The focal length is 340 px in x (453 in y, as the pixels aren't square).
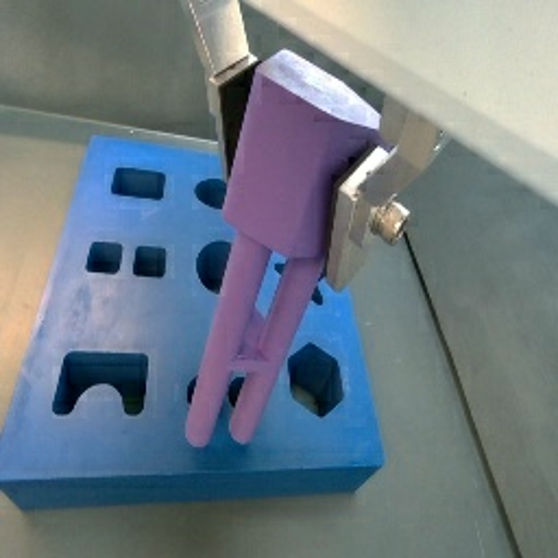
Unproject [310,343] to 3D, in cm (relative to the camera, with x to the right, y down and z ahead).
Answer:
(2.9, 3.7, 25.8)

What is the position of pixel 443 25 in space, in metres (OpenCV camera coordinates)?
(0.033, -0.037, 0.065)

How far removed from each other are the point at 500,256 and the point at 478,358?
8.5cm

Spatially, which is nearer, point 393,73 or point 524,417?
point 393,73

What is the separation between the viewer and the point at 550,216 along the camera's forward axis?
0.329 metres

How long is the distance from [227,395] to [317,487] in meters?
0.082

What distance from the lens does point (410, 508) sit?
264 millimetres

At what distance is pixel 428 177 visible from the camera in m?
0.432

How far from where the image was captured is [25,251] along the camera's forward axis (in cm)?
29.6

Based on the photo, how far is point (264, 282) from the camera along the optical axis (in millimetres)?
276

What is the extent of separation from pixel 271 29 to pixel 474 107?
0.373m

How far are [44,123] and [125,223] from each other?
0.653 feet

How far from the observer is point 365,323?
0.345m

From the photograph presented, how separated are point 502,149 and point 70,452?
21.8 cm

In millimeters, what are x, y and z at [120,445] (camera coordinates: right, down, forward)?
(-87, 72, 194)

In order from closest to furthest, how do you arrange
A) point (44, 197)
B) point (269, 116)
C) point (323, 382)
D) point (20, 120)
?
1. point (269, 116)
2. point (323, 382)
3. point (44, 197)
4. point (20, 120)

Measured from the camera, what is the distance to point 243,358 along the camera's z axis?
0.161 m

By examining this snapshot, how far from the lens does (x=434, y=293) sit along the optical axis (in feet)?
1.228

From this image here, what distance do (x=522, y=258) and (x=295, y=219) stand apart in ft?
1.043

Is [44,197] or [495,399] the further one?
[44,197]

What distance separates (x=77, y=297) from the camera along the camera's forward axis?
0.762ft

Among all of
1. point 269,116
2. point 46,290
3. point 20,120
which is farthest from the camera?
point 20,120
